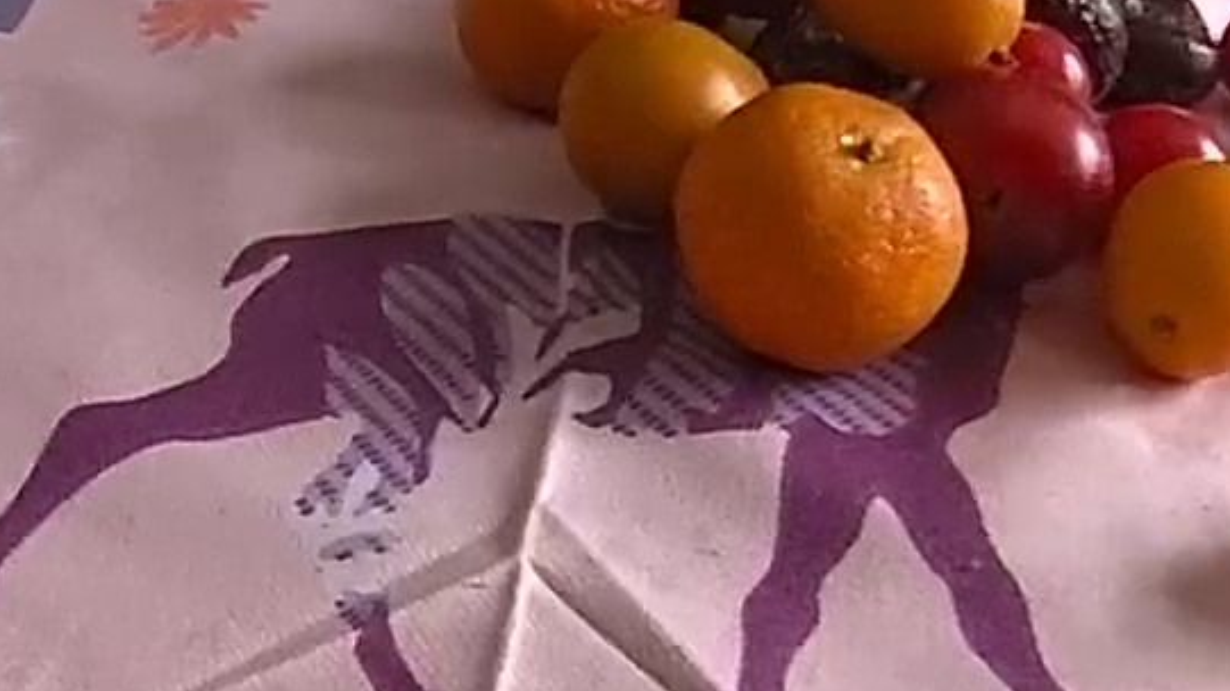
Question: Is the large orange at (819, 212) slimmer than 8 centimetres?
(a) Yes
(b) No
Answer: (a) Yes

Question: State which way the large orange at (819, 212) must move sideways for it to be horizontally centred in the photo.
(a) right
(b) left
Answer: (b) left

